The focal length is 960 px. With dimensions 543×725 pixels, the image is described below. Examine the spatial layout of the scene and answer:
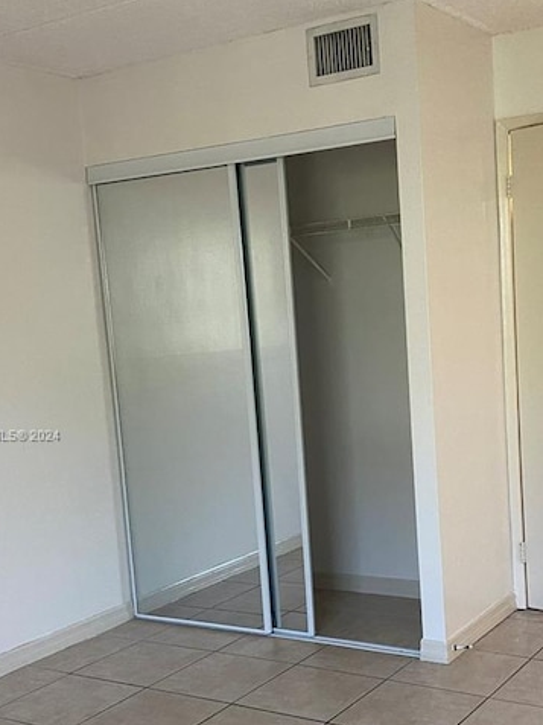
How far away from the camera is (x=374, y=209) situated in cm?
456

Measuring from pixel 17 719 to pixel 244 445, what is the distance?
4.83 feet

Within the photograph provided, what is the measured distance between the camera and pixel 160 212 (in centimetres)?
450

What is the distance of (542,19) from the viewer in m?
4.02

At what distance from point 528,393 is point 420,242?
98 centimetres

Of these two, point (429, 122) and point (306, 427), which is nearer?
point (429, 122)

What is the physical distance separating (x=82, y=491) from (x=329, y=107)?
6.75 feet

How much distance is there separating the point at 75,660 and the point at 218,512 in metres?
0.91

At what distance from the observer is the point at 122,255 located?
183 inches

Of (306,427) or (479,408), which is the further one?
(306,427)

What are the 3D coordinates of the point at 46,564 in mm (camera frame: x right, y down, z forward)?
(-1003, 905, 4331)

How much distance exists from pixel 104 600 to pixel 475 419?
1.99 m

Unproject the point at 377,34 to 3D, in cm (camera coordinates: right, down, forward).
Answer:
(41, -124, 373)

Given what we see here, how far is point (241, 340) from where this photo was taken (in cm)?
428

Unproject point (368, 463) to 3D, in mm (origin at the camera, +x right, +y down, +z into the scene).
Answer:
(492, 511, 4803)

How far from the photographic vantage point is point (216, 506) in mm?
4543

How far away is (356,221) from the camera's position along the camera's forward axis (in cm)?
462

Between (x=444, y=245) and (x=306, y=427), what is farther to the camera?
(x=306, y=427)

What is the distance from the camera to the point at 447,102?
3.88m

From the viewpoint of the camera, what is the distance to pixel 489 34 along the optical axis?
421cm

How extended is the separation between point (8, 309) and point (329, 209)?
1.57m
